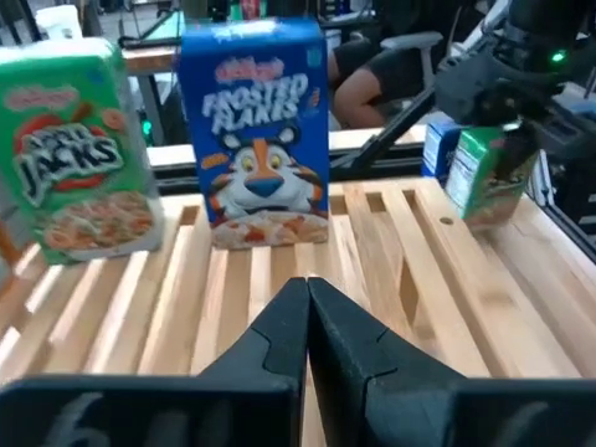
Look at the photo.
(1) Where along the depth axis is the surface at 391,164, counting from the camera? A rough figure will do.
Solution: 0.64 m
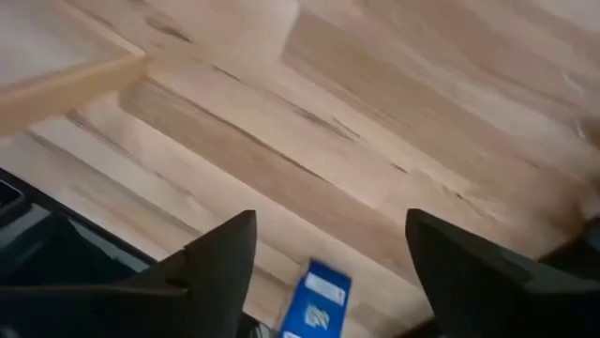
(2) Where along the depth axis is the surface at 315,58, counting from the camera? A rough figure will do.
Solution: 0.17 m
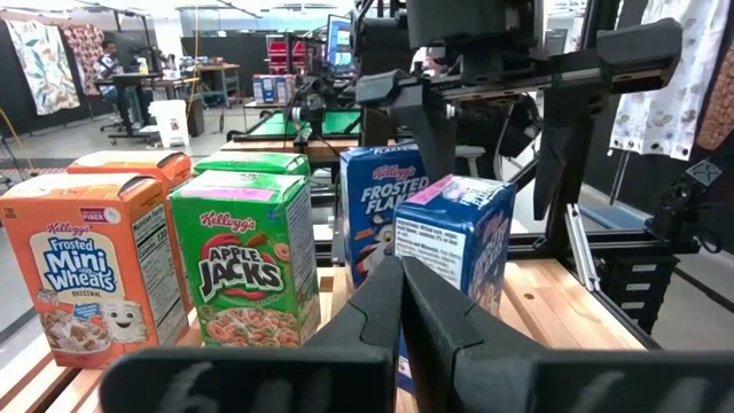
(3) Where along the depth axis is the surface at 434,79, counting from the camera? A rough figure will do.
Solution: 0.25 m
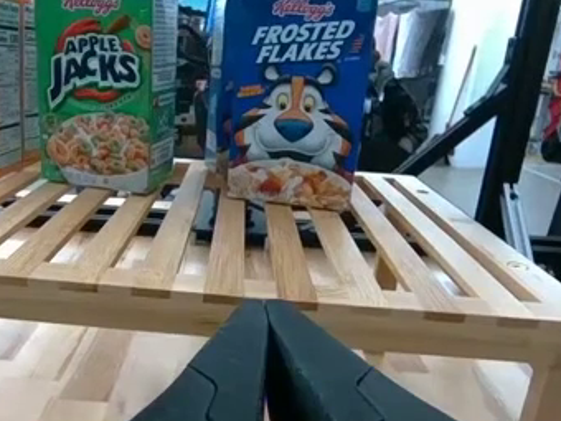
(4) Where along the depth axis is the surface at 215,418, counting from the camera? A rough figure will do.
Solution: 0.06 m
